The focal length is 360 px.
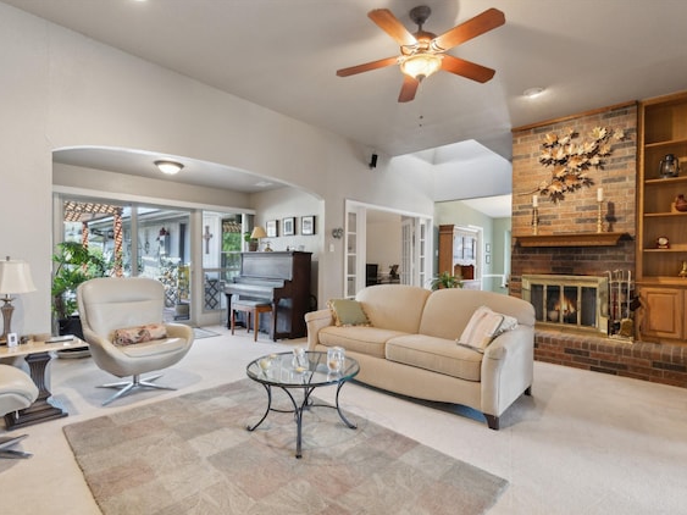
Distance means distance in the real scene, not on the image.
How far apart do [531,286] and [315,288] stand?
10.0 ft

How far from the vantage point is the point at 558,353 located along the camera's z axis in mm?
4186

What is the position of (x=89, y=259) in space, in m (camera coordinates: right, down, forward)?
(-3.34, 0.02, 4.93)

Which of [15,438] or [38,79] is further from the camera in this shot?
[38,79]

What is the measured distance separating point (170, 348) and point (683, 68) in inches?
211

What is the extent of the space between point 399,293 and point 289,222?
9.90ft

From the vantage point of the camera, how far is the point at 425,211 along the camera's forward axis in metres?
7.05

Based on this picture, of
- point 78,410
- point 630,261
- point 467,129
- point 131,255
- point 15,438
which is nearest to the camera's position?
point 15,438

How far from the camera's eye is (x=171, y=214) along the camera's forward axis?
21.3ft

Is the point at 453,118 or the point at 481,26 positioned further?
the point at 453,118

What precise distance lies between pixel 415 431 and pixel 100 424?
7.25ft

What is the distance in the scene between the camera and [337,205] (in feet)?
17.9

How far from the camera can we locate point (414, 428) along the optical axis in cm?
254

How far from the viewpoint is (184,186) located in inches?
249

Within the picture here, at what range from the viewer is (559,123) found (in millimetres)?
4554

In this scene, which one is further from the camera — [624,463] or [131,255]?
[131,255]

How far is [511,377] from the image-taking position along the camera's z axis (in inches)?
107

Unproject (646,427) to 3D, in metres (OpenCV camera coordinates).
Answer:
(2.19, 1.23, 2.56)

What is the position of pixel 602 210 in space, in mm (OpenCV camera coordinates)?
(3079, -558, 4228)

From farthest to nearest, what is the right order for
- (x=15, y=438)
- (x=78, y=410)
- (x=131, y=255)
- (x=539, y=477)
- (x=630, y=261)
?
(x=131, y=255) → (x=630, y=261) → (x=78, y=410) → (x=15, y=438) → (x=539, y=477)

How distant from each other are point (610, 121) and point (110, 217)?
709cm

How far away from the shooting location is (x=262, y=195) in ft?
23.0

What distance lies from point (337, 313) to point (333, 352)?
125 cm
